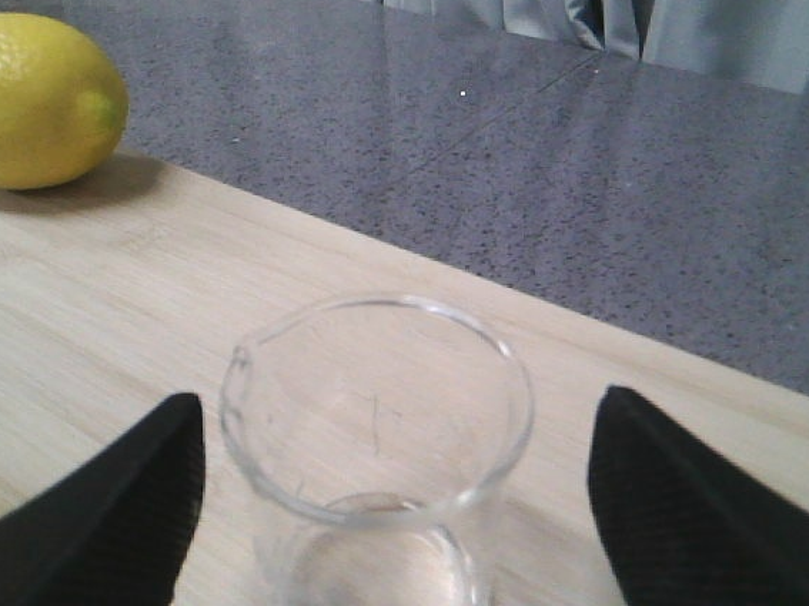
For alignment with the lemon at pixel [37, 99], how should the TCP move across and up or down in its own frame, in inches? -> 4.9 inches to the left, 1.3 inches up
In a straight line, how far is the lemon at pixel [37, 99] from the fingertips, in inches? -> 7.7 inches
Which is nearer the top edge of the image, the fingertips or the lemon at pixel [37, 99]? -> the lemon at pixel [37, 99]
